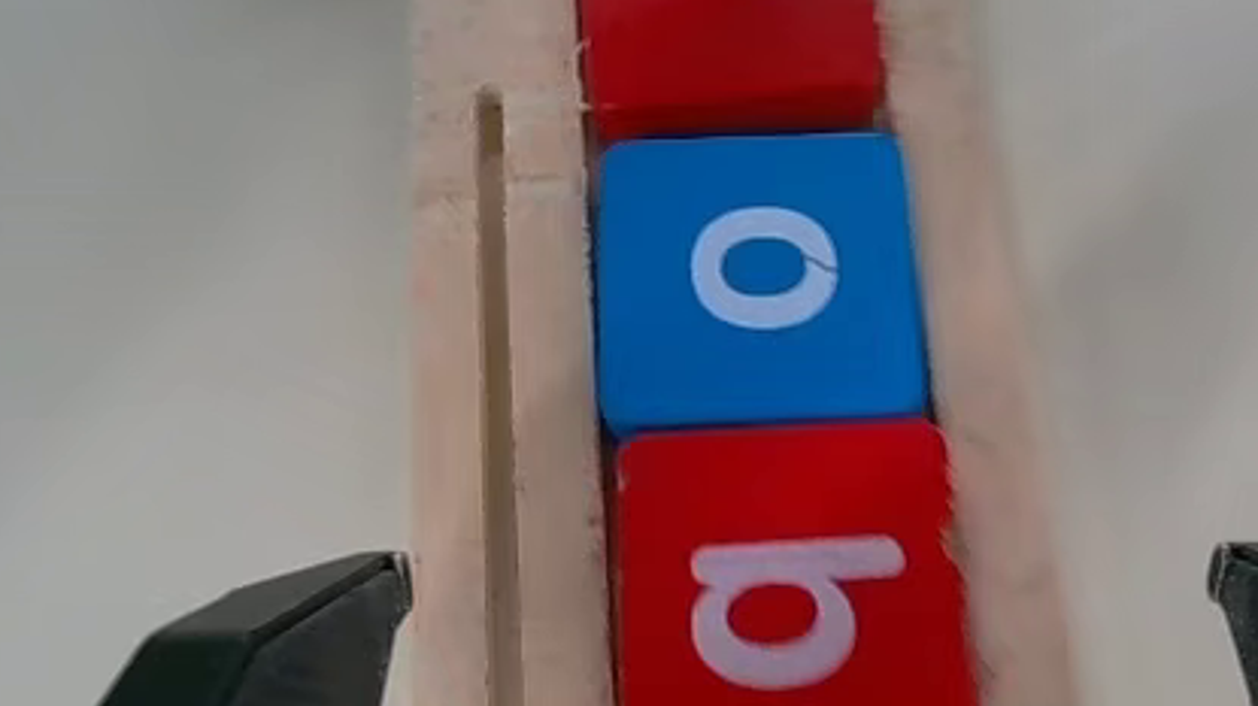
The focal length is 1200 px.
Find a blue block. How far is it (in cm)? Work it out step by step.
Pixel: (753, 256)
Edge pixels: (598, 290), (913, 267)
Apparent size = √((913 - 598)² + (290 - 267)²) = 316 px
Physical size ≈ 3.1 cm
Distance = focal length · physical size / apparent size = 1200 · 3.1 / 316 = 11.8 cm
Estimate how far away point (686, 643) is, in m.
0.106
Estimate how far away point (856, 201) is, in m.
0.120
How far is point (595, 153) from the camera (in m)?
0.126
